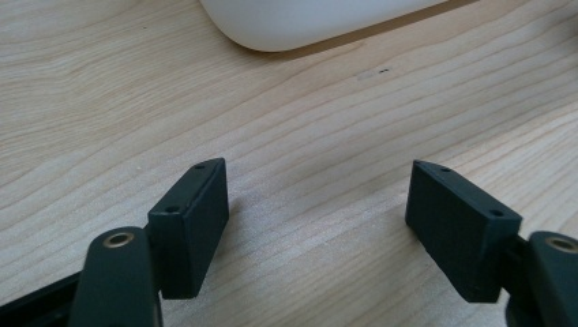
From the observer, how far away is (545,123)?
0.414ft

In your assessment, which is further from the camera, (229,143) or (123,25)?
(123,25)

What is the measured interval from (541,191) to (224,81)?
137mm

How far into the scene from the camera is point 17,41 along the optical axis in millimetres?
150

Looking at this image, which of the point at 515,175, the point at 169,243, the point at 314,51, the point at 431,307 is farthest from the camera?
the point at 314,51

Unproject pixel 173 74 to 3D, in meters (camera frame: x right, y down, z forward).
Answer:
(-0.054, -0.042, 0.140)

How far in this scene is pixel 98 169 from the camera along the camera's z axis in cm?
11.4

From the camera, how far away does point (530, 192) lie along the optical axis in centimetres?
11.0

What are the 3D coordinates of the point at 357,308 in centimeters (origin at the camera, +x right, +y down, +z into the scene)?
(2.2, 4.5, 9.1)

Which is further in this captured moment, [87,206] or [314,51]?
[314,51]

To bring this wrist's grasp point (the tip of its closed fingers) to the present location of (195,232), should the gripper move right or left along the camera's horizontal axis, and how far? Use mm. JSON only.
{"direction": "left", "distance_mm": 32}

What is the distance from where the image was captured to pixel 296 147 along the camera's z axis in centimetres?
12.0

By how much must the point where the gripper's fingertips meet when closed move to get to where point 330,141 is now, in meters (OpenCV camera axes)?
(0.007, -0.016, 0.009)

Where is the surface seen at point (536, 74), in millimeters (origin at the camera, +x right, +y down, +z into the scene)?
(120, -43, 141)

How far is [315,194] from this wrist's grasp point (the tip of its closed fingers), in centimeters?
0.6

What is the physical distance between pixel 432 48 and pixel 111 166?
160 millimetres

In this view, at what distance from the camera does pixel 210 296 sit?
0.092m

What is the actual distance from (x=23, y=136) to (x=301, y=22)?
12.6 centimetres

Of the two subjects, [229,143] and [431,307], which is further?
[229,143]

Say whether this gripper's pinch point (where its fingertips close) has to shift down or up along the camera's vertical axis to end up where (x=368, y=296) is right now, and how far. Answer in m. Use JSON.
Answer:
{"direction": "down", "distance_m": 0.035}

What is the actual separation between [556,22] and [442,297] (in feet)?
0.557

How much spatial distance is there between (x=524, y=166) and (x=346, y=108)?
0.241ft

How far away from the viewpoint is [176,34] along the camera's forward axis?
0.506 feet

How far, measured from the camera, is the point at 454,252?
7.2cm

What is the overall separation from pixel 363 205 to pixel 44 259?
0.110 meters

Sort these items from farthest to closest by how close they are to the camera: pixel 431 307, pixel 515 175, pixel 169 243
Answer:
1. pixel 515 175
2. pixel 431 307
3. pixel 169 243

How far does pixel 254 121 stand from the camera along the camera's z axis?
0.414 ft
